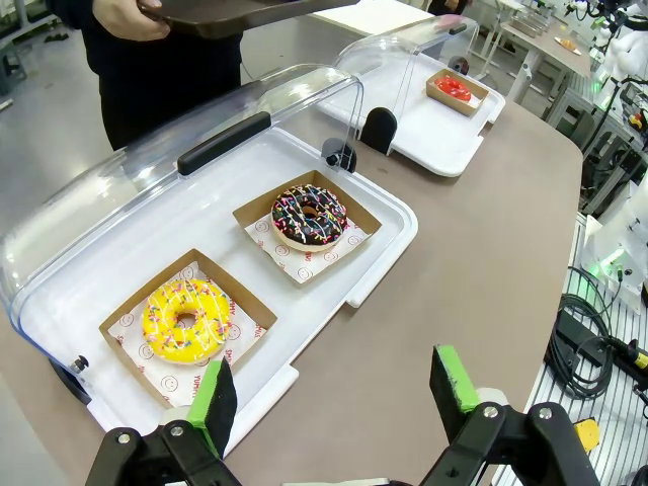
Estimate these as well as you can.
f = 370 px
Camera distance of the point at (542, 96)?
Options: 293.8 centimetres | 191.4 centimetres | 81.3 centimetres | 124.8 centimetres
293.8 centimetres
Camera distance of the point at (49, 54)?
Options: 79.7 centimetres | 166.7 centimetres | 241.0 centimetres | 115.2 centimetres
241.0 centimetres
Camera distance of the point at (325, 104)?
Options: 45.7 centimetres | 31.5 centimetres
45.7 centimetres
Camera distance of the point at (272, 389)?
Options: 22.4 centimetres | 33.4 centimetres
33.4 centimetres
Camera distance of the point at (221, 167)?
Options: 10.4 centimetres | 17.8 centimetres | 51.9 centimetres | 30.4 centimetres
51.9 centimetres
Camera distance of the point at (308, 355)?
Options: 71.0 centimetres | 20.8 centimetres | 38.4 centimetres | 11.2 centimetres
38.4 centimetres
